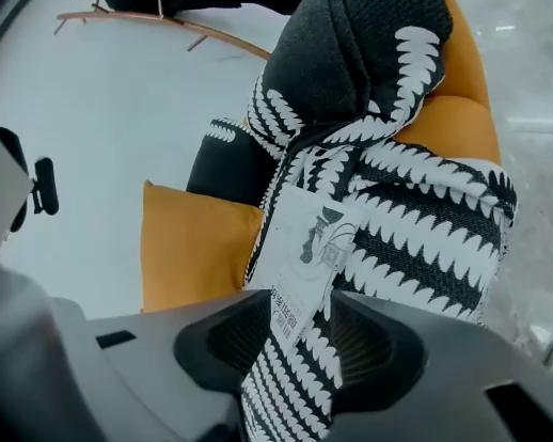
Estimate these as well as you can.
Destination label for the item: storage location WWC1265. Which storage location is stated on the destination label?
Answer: The stated storage location is WWC1265.
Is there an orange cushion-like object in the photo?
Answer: Yes, there is.
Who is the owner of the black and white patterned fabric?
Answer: The photo does not reveal who owns the fabric.
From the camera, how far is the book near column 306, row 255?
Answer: About 9.7 inches from the camera.
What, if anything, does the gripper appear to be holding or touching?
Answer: Possibly the white printed item between its jaws.
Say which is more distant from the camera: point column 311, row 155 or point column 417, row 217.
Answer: Point column 311, row 155 sits farther back.
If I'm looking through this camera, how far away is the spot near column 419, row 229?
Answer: Its depth is about 5.1 inches.
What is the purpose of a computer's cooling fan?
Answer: A cooling fan moves air through the computer to carry heat away from its components.
